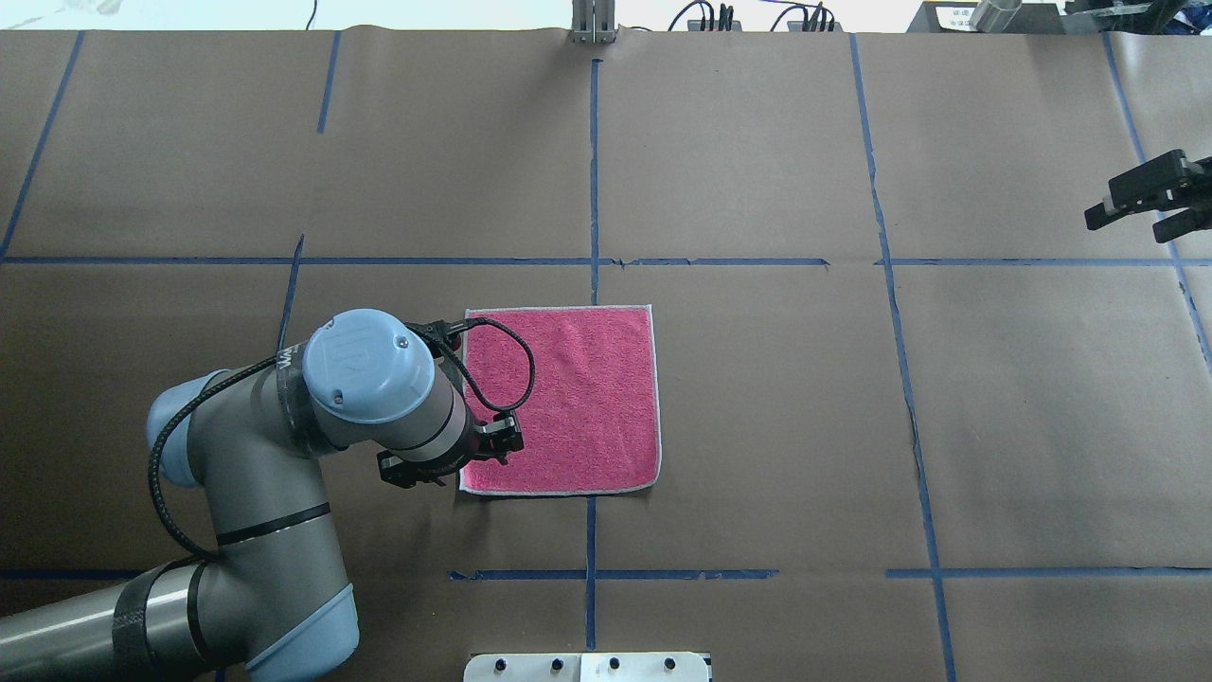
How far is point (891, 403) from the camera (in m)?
0.829
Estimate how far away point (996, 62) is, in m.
1.026
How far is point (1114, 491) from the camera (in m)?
0.794
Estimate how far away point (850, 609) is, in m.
0.745
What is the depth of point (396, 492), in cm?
79.0
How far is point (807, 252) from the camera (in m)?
0.904
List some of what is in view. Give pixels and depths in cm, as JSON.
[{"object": "black metal plate", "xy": [954, 16], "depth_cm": 110.0}, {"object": "aluminium frame post", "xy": [593, 21], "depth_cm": 99.1}]
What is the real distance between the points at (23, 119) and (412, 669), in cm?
97.4
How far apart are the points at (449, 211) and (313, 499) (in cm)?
54.4
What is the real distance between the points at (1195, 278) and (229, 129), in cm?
137.1
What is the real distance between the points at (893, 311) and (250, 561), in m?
0.776
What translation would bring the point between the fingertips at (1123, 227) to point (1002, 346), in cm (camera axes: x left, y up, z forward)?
0.7, -12.1, 19.3
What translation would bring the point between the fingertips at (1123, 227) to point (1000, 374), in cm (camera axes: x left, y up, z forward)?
1.4, -15.7, 18.5
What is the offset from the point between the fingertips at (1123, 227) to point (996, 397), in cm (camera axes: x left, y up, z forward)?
3.0, -18.5, 16.7
